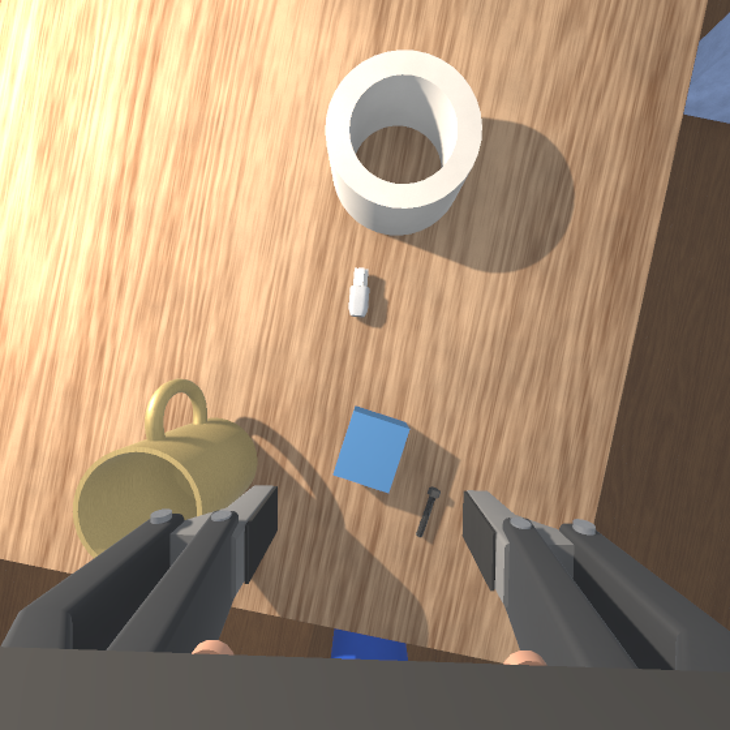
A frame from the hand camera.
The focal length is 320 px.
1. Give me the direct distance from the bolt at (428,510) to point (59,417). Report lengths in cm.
The real-world distance between the bolt at (428,510) and point (59,417) is approximately 32.9 cm.
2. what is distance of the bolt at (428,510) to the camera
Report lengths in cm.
The distance between the lens and the bolt at (428,510) is 26.6 cm.
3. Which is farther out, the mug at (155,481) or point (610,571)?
Between point (610,571) and the mug at (155,481), the one that lies farther from the camera is the mug at (155,481).
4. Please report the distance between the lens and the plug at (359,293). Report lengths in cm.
In camera coordinates, the plug at (359,293) has a depth of 25.8 cm.
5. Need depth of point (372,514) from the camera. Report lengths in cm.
The depth of point (372,514) is 27.3 cm.
